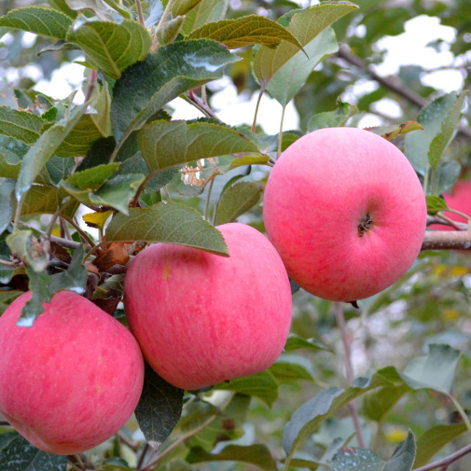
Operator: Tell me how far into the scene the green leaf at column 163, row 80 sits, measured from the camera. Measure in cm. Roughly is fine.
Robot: 39
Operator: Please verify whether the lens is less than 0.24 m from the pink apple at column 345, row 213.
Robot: no
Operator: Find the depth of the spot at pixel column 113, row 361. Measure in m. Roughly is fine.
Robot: 0.41
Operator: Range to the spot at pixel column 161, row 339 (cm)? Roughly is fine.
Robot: 42
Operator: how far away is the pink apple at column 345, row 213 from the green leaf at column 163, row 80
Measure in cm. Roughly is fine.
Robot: 11
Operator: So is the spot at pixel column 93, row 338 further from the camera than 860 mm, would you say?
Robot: no
